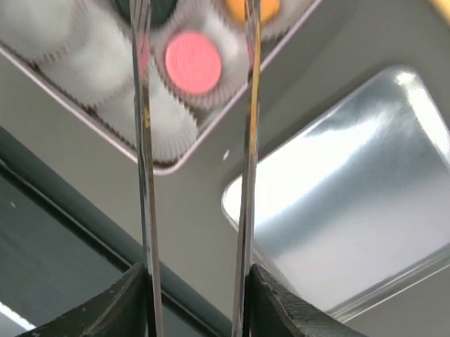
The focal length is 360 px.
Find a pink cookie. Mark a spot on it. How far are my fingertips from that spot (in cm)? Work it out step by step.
Where the fingertips would meet: pixel (198, 268), depth ≈ 14.9 cm
Pink cookie: pixel (192, 57), depth ≈ 25.5 cm
Forward = object depth - fingertip depth = 25.5 - 14.9 = 10.6 cm
Right of the fingertips ≈ -0.7 cm
Down from the fingertips ≈ -13.7 cm
Distance = √(forward² + right² + down²) = √(10.6² + (-0.7)² + (-13.7)²) = 17.3 cm
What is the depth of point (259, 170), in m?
0.315
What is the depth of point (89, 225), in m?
0.347
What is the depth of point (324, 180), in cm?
31.7
